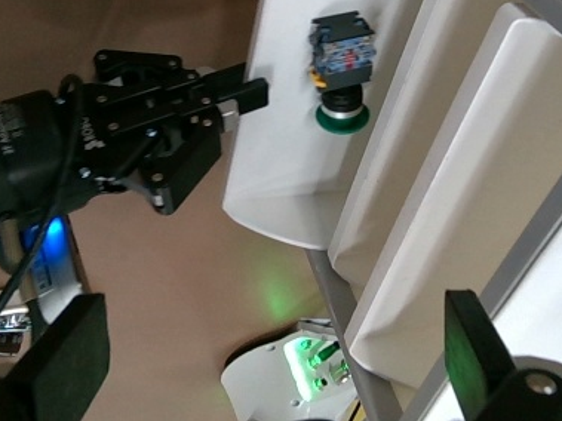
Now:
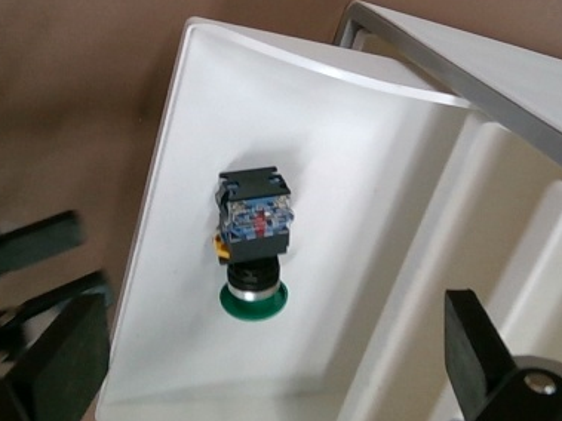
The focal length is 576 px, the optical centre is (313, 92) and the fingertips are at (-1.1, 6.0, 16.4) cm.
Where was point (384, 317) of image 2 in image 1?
[379, 126]
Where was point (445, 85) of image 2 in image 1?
out of view
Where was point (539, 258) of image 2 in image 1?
[489, 70]
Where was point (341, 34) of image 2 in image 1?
out of view
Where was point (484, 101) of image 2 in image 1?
out of view
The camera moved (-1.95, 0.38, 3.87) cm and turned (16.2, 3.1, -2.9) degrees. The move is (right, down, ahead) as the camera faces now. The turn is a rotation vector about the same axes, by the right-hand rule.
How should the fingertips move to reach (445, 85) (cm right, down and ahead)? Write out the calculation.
Match in image 1: out of view, so can't triangulate
Depth ≈ 27.6 cm
Right of the camera = (x − centre x) × depth ÷ focal length = (445 − 313) × 27.6 ÷ 576 = 6.3 cm
Down from the camera = (y − centre y) × depth ÷ focal length = (85 − 92) × 27.6 ÷ 576 = -0.3 cm
From the fingertips = (right, down, depth) − fingertips = (6.3, -0.3, 27.6) − (-1.1, 6.0, 16.4) = (7.4, -6.3, 11.2) cm
If I closed now, would that point be between the fingertips? no
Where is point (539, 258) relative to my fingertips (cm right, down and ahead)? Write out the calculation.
Match in image 1: (489, 70)
Lens distortion: small
With the camera's turn undone = (489, 70) rotated by (-16.2, -3.1, 2.9) degrees = (457, 243)
Shift in x = 457 − 539 = -82 px
Pixels from centre = 457 − 313 = 144 px
Depth = (focal length × move right − pixels from centre × move ahead) ÷ shift = (576 × (-1.95) − 144 × 3.87) ÷ (-82) = (-1123.2 − 557.28) ÷ (-82) = -1680.48 ÷ (-82) = 20.5 cm
Right of the camera = (x − centre x) × depth ÷ focal length = (539 − 313) × 20.5 ÷ 576 = 8.0 cm
Down from the camera = (y − centre y) × depth ÷ focal length = (258 − 92) × 20.5 ÷ 576 = 5.9 cm
From the fingertips = (right, down, depth) − fingertips = (8.0, 5.9, 20.5) − (-1.1, 6.0, 16.4) = (9.1, -0.1, 4.1) cm
If I closed now, would that point be between the fingertips? no
